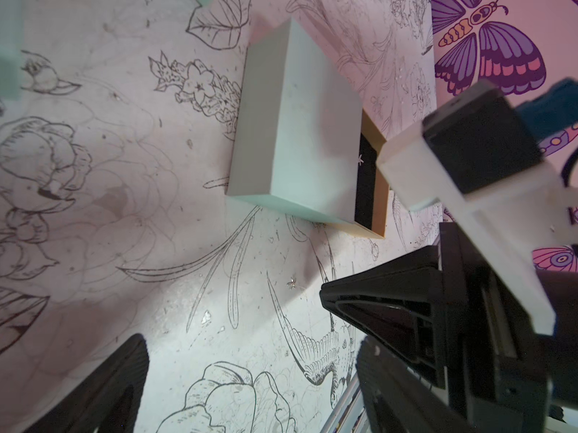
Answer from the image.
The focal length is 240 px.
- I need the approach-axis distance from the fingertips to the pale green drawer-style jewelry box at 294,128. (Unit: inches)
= 3.0
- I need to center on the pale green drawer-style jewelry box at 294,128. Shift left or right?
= right
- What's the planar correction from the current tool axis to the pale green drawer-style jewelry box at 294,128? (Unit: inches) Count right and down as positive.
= 0.9, -2.6
